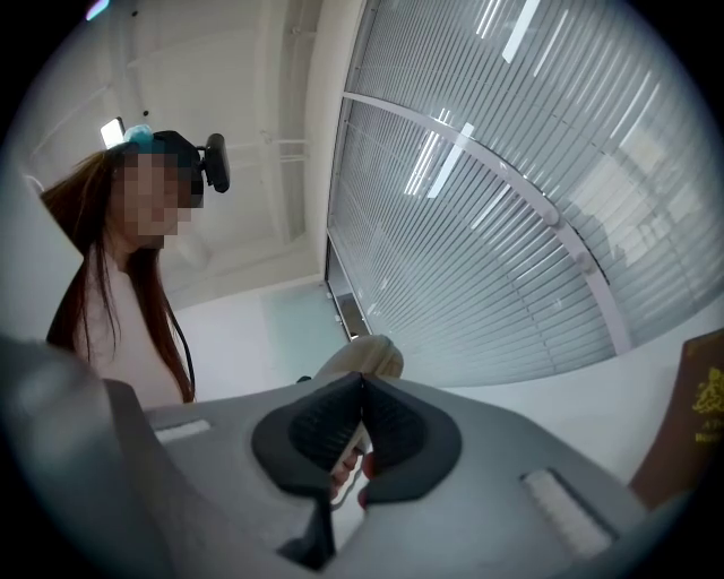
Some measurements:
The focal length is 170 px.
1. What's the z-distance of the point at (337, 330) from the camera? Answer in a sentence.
The distance from the camera to the point at (337, 330) is 2.03 m.
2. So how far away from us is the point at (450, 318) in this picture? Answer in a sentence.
The distance between the lens and the point at (450, 318) is 0.53 m.
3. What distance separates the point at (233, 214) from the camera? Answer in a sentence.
Measured from the camera, the point at (233, 214) is 2.01 m away.
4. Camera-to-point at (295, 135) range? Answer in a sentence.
The camera sees the point at (295, 135) at a depth of 1.48 m.
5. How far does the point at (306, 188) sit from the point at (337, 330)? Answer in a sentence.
The 3D distance between the point at (337, 330) and the point at (306, 188) comes to 1.93 m.
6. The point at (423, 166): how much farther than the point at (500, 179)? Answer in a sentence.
Measured from the camera, the point at (423, 166) sits behind the point at (500, 179) by 0.19 m.
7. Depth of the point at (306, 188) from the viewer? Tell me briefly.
The point at (306, 188) is at a depth of 2.07 m.
